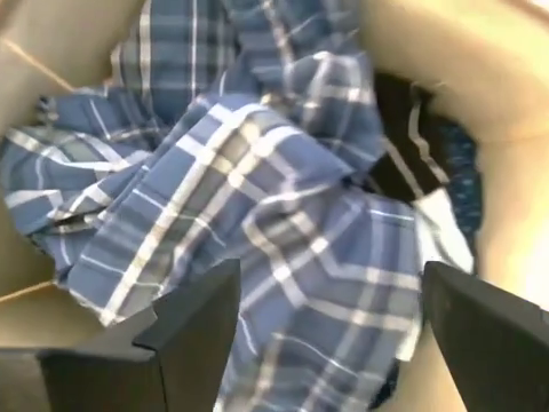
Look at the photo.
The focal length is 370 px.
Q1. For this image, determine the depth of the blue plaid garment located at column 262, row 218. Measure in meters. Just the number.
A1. 0.152

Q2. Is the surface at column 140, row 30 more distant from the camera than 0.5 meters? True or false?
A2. False.

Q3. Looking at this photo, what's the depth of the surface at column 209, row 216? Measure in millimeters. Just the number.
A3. 157

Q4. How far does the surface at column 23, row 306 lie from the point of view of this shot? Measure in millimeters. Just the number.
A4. 214

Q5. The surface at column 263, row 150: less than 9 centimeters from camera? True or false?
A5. False.

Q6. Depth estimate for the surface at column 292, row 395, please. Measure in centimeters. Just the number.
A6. 16.6

